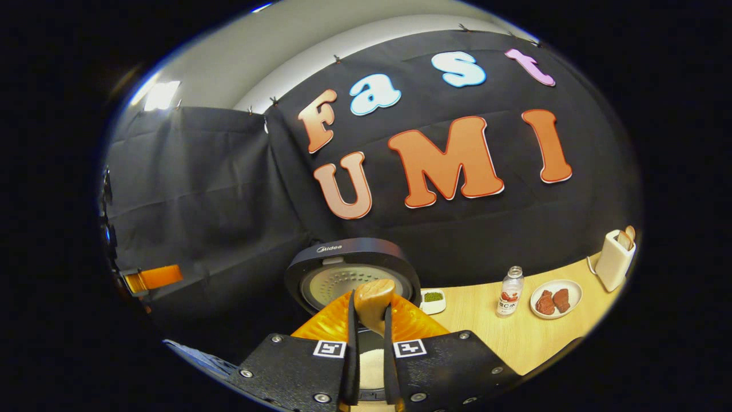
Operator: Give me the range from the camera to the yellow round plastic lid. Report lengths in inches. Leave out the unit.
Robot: Not in frame.
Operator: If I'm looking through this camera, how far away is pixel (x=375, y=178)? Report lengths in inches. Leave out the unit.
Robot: 28.5
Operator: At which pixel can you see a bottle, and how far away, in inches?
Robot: (x=510, y=296), 12.2 in
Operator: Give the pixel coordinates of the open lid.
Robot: (x=352, y=272)
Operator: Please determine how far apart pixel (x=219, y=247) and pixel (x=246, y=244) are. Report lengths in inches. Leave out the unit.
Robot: 5.6
